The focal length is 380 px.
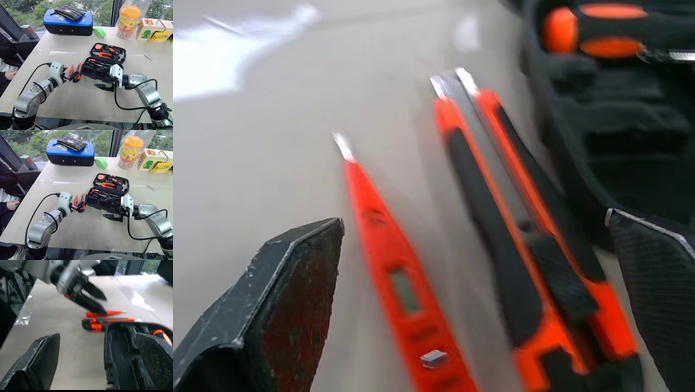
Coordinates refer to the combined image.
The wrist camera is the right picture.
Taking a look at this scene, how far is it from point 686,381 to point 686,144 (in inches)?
4.85

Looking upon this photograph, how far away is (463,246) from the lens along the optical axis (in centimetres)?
13.5

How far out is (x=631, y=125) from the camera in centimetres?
14.6

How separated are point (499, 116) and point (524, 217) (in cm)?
4.7

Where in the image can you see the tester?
(401,294)

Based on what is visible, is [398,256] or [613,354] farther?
[398,256]

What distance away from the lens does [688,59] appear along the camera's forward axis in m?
0.178

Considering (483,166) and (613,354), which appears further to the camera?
(483,166)

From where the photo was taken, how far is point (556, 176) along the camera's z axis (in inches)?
5.80

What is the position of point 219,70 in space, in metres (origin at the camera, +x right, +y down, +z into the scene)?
(-0.102, -0.059, 0.181)

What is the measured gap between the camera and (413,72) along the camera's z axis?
183 millimetres

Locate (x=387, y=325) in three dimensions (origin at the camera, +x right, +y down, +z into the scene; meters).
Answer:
(-0.015, 0.041, 0.119)

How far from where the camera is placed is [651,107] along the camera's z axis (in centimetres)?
15.2

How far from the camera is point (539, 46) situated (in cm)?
16.7

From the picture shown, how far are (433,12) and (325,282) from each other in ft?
0.574

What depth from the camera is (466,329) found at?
11.9 centimetres

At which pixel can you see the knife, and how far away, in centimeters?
[518, 267], 11.9 centimeters

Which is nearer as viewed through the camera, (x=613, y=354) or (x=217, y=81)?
(x=613, y=354)

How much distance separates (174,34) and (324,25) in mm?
74
